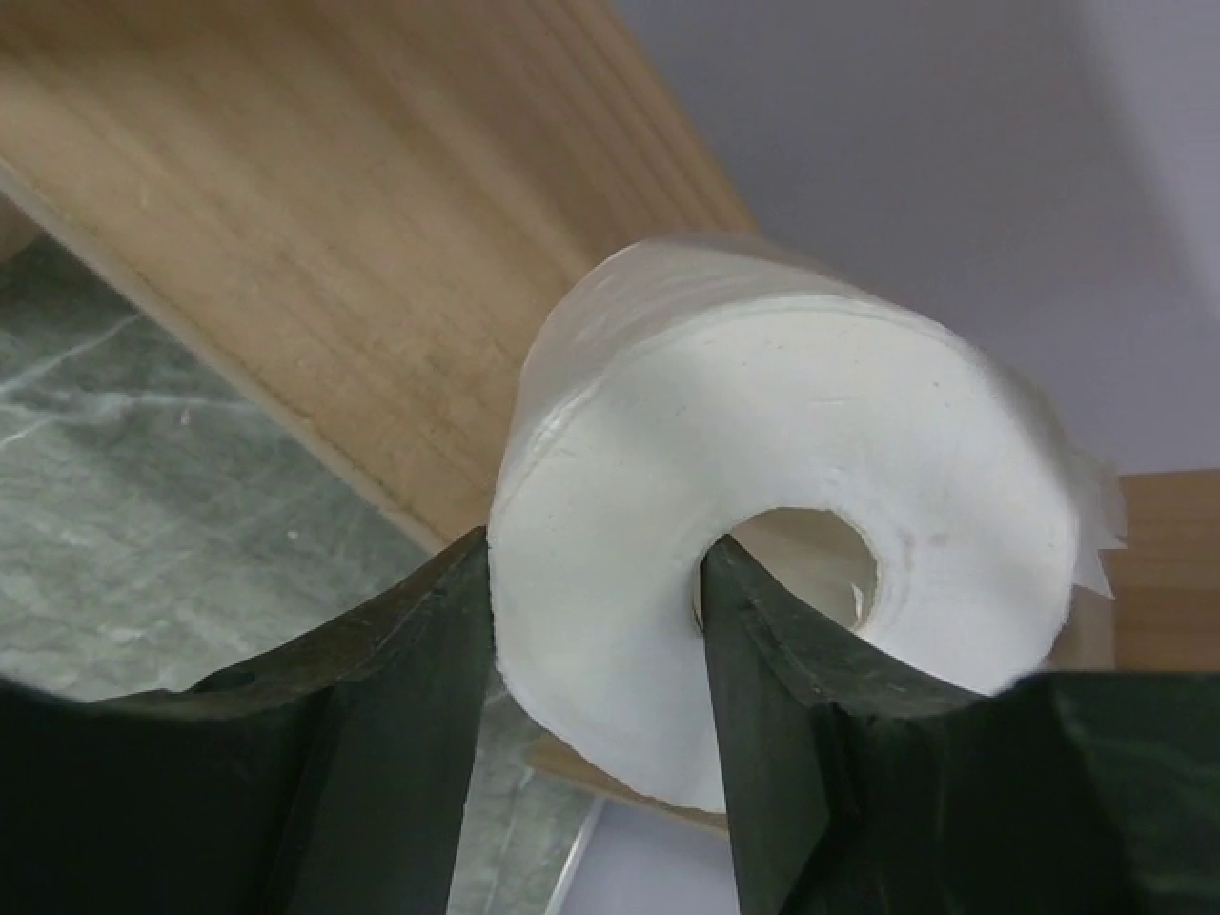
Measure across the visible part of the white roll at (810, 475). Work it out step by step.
Physical size ≈ 10.3 cm
Edge pixels: (608, 770), (920, 316)
Size in pixels = √((920 − 608)² + (770 − 316)²) = 551 px
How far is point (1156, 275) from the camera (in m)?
0.386
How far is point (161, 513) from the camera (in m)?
0.348
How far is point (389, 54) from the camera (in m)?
0.213
